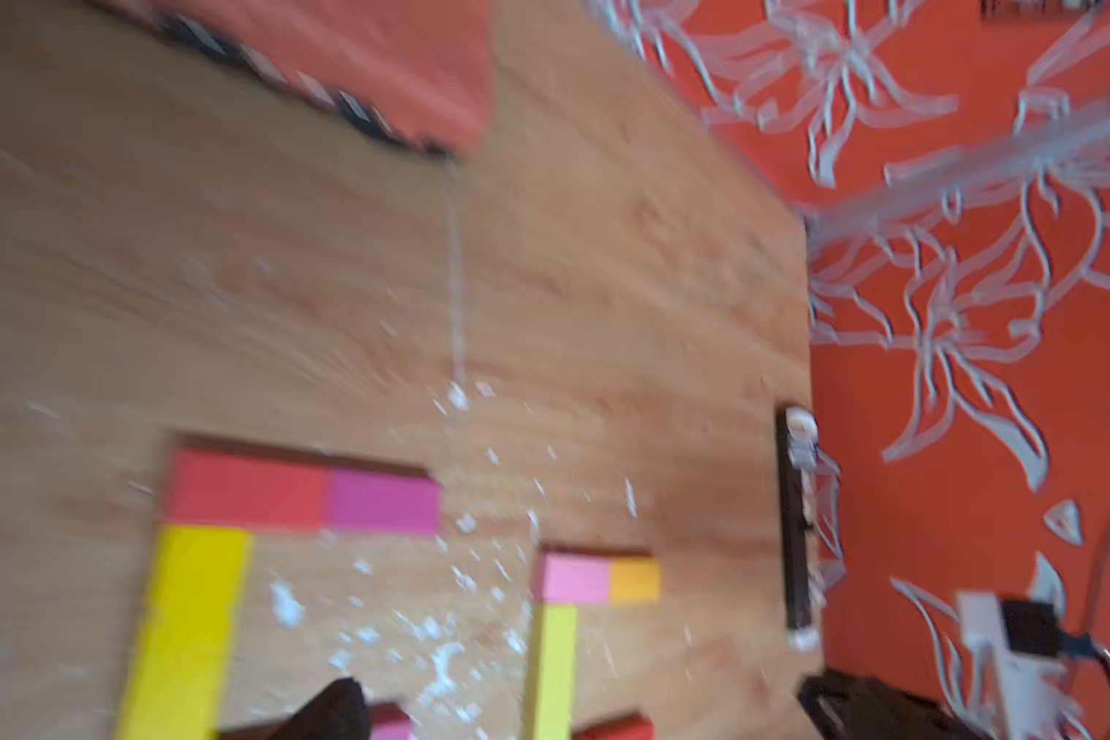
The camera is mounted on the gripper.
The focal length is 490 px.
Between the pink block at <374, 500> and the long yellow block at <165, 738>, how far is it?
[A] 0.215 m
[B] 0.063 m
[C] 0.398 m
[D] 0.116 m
D
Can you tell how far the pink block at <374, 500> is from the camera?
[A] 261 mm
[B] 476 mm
A
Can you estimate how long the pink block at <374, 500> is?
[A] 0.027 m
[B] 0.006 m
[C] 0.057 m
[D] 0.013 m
C
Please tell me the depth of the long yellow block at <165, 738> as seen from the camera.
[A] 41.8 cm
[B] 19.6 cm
B
